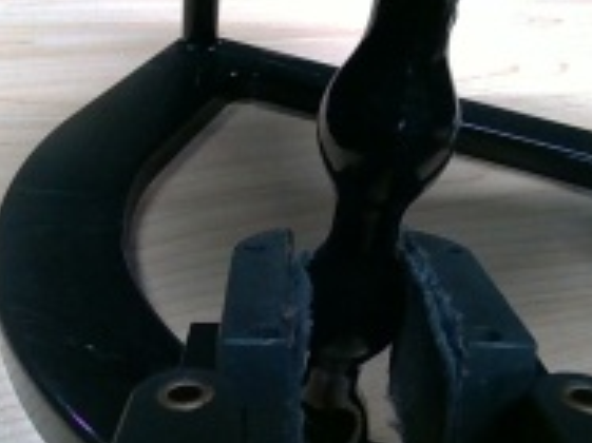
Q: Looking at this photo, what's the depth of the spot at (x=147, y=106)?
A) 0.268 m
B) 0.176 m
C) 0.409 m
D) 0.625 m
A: A) 0.268 m
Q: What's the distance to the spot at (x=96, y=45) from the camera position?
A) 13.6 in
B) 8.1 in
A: A) 13.6 in
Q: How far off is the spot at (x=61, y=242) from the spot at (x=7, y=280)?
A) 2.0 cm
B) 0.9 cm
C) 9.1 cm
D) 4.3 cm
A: A) 2.0 cm
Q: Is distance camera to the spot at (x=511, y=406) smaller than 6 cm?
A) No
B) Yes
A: A) No
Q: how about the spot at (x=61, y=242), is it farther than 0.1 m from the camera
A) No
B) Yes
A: B) Yes
